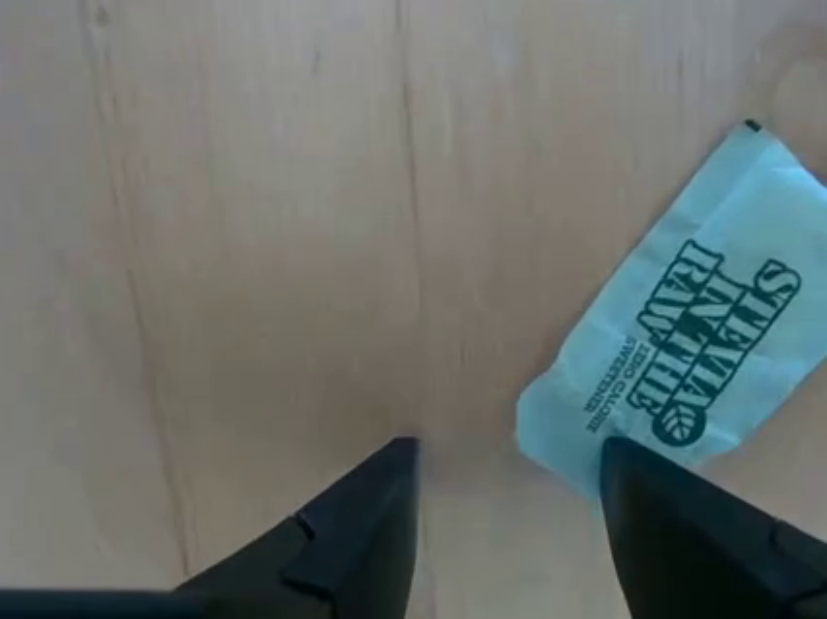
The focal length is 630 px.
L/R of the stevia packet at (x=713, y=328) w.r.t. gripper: right
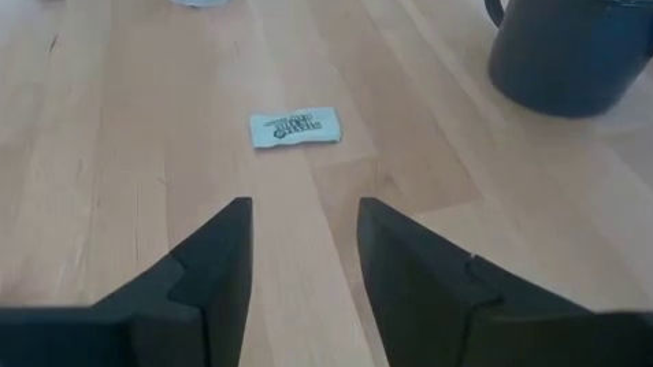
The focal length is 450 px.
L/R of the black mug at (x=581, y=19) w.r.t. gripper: right
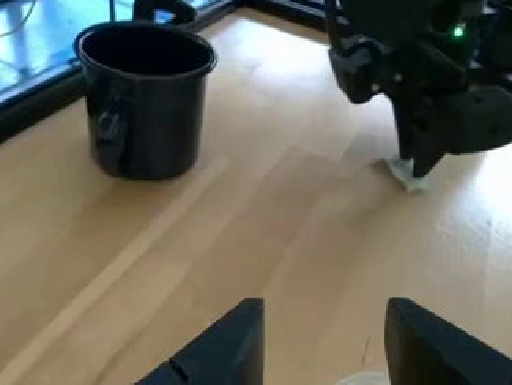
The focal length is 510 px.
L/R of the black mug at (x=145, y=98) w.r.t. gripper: left
